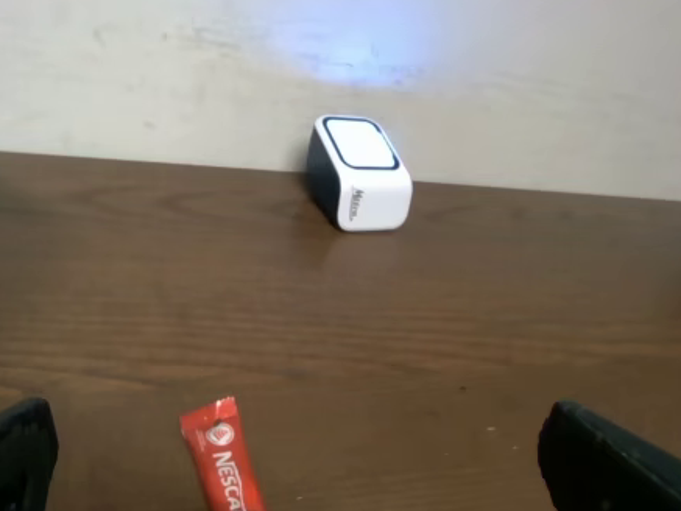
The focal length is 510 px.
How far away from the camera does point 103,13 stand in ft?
1.596

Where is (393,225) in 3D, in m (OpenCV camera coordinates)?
(0.055, -0.033, 0.552)

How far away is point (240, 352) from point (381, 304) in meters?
0.141

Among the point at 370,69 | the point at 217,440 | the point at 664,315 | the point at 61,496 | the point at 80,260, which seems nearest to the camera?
the point at 61,496

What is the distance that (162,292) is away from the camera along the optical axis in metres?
0.387

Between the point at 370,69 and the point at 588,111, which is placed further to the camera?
the point at 588,111

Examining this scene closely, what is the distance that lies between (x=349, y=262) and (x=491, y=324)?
0.454 ft

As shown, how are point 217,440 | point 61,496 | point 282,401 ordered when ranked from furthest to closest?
point 282,401 → point 217,440 → point 61,496

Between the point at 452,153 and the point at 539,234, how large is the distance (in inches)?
6.15

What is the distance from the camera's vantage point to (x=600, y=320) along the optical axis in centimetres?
50.6

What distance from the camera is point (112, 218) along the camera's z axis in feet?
1.501

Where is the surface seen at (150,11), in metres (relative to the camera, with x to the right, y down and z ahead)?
(-0.196, -0.251, 0.499)

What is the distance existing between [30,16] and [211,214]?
263mm

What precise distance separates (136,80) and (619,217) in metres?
0.684

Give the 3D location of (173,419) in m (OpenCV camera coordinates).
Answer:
(-0.099, 0.097, 0.292)

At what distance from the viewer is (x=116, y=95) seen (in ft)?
1.740

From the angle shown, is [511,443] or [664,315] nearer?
[511,443]

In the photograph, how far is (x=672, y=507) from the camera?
68 mm

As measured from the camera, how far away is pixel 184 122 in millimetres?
569

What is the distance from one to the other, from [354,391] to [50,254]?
265 mm

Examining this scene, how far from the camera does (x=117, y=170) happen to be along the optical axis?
543mm

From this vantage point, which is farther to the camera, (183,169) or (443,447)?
(183,169)

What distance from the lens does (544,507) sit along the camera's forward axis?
30.6cm
